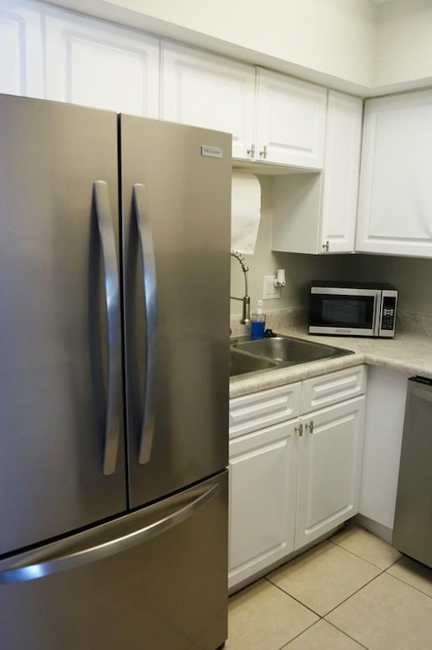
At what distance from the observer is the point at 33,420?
123 centimetres

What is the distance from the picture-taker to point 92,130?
122 cm

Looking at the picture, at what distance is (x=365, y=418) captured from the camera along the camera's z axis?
242 centimetres

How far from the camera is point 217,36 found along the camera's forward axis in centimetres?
174

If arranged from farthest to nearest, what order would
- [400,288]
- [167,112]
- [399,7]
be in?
[400,288]
[399,7]
[167,112]

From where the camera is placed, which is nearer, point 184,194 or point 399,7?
point 184,194

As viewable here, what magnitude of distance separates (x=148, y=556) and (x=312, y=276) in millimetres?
1962

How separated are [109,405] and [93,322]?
0.22 meters

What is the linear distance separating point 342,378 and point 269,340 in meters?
0.48

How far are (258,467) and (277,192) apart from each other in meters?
1.45

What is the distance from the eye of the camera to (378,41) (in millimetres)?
2307

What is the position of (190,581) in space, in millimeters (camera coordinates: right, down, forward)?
(-79, 816, 1622)

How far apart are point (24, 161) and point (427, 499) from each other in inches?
78.0

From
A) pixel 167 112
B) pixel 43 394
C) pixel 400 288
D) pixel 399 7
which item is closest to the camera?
pixel 43 394

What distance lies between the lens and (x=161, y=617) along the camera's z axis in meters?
1.56

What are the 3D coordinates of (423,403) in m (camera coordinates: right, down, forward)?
(0.87, 0.33, 2.09)

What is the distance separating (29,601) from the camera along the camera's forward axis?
1276 millimetres

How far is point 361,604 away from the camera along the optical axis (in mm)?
2052

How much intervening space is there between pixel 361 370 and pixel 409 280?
79 cm

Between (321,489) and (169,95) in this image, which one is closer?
(169,95)

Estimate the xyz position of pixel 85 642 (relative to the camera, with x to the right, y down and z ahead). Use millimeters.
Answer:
(-351, 857, 1390)

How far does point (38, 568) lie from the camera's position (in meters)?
1.27

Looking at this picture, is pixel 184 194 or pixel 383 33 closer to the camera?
pixel 184 194
